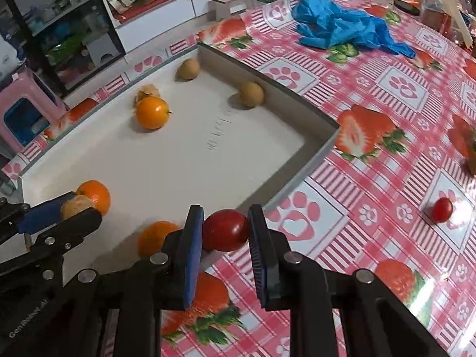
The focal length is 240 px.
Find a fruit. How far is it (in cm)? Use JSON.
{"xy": [152, 110], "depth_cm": 23.4}
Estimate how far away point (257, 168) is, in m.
0.212
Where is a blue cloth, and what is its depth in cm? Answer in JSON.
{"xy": [326, 25], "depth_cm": 32.1}
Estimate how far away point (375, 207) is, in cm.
17.7
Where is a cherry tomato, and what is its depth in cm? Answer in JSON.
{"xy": [224, 230], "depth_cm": 10.8}
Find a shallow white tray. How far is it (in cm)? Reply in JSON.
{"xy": [218, 154], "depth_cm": 22.6}
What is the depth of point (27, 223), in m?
0.122
